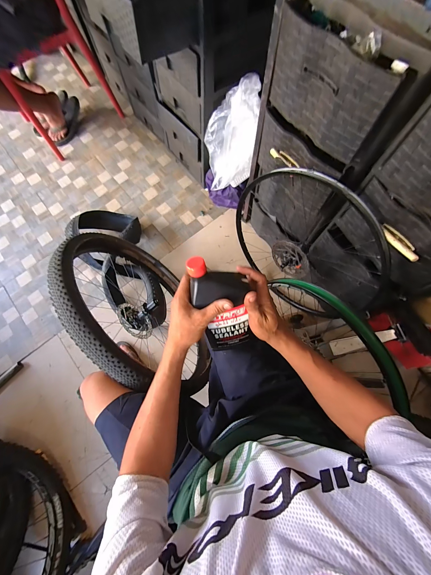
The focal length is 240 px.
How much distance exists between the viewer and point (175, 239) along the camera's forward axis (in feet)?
4.162

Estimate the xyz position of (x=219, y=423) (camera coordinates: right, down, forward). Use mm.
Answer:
(7, 291, 492)

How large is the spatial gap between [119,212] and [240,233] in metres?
0.712

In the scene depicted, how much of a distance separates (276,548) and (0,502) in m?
1.232

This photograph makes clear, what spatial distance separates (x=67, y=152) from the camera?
147.0 cm

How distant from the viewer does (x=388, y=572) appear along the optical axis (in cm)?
15.3

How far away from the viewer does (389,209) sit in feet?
1.995

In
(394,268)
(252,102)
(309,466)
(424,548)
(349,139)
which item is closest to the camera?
(424,548)

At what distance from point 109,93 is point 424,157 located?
1.613 m

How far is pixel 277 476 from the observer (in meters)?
0.278

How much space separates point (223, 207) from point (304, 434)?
1.117 m

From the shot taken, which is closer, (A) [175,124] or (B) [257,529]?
(B) [257,529]

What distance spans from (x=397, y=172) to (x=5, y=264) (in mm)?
1670

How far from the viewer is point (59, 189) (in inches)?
54.85

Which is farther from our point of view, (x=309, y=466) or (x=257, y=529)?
(x=309, y=466)

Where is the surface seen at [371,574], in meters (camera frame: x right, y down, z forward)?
(0.105, 0.195, 0.154)

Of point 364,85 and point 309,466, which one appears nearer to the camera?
point 309,466

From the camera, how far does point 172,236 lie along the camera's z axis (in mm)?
1270

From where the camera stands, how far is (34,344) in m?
1.122

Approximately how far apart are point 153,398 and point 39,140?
181.6 cm

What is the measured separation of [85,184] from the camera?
1.387 meters

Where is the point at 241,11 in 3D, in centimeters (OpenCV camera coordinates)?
(7.8, -86.3, 80.4)

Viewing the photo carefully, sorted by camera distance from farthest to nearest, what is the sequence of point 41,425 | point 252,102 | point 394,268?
point 41,425
point 252,102
point 394,268
